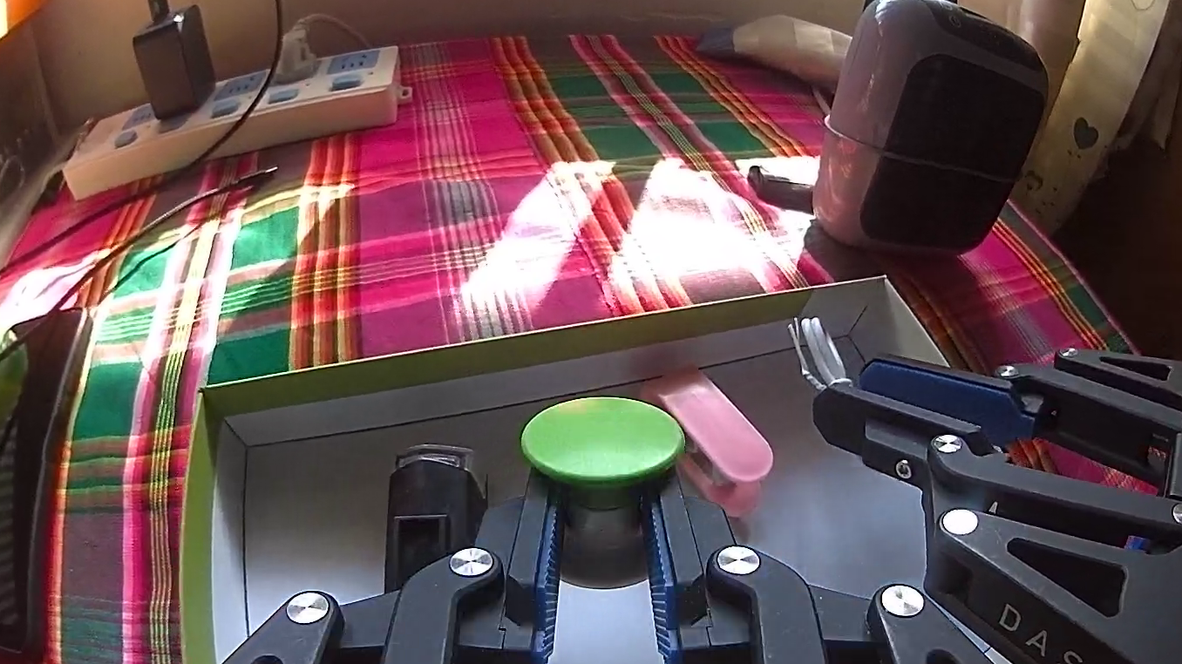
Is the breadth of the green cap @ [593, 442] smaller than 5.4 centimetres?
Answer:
Yes.
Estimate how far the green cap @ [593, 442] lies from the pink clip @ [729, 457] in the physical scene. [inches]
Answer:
2.2 inches.
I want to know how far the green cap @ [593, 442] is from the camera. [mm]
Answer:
106 millimetres.
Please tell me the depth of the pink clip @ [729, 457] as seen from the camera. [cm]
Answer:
14.4 centimetres.
